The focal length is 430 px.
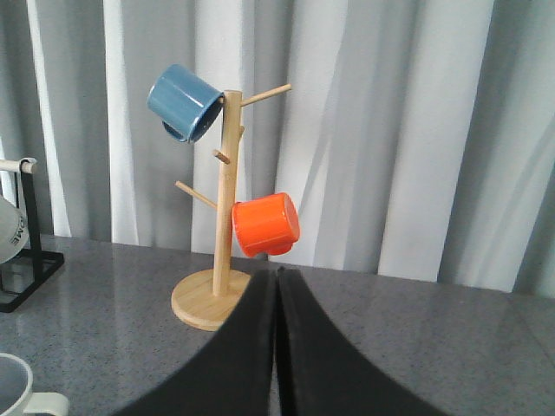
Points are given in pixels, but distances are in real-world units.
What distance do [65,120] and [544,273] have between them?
801 millimetres

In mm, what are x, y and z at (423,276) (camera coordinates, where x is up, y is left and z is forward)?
(-128, -242, 698)

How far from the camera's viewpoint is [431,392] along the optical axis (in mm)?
481

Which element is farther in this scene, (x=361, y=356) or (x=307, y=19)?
(x=307, y=19)

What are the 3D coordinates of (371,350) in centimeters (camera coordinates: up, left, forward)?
(-19.0, -12.1, 53.5)

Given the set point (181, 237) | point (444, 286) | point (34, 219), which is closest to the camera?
point (34, 219)

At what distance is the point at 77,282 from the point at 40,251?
66mm

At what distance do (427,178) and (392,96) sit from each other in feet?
0.429

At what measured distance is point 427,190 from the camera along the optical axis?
635 millimetres

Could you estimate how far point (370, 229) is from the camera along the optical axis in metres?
0.701

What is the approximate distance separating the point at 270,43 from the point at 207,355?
0.601 m

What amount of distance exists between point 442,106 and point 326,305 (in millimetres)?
321

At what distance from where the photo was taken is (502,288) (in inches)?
27.52

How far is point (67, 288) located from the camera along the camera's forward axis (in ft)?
1.974

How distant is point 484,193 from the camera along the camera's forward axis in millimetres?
643

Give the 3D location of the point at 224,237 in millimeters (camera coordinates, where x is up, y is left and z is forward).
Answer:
(-52, 67, 566)

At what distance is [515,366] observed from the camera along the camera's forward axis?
20.96 inches

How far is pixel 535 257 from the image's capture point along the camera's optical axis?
27.22 inches

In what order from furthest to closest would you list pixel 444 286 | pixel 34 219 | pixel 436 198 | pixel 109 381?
1. pixel 444 286
2. pixel 436 198
3. pixel 34 219
4. pixel 109 381

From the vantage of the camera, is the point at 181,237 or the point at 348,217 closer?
the point at 348,217

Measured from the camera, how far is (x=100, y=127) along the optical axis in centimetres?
69.9

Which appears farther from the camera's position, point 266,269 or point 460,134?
point 266,269

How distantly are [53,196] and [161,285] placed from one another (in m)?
0.257
